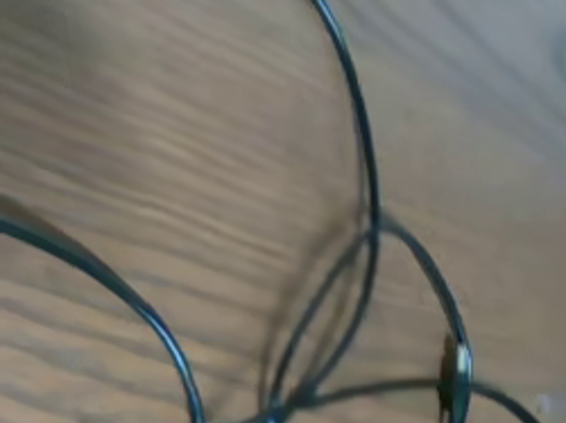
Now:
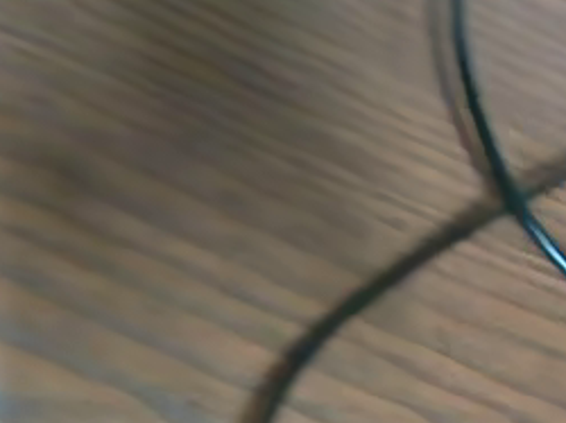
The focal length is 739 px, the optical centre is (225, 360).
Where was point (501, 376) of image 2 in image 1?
[116, 310]
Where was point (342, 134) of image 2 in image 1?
out of view
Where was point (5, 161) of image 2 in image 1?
out of view
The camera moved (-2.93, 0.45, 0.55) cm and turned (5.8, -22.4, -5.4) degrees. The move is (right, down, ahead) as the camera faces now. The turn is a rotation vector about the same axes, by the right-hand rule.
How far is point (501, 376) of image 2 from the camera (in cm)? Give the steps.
Match in image 1: (116, 310)
Lens distortion: small
Corrected for the turn = (116, 310) rotated by (-5.8, 22.4, 5.4) degrees = (411, 389)
Parallax in x = 411 − 501 = -90 px
Pixels from centre = 411 − 225 = 186 px
Depth = (focal length × move right − pixels from centre × move ahead) ÷ parallax = (739 × (-2.93) − 186 × 0.55) ÷ (-90) = (-2165.27 − 102.3) ÷ (-90) = -2267.57 ÷ (-90) = 25.2 cm
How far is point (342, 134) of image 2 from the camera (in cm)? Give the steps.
Match in image 1: out of view, so can't triangulate
Estimated depth ≈ 23.1 cm
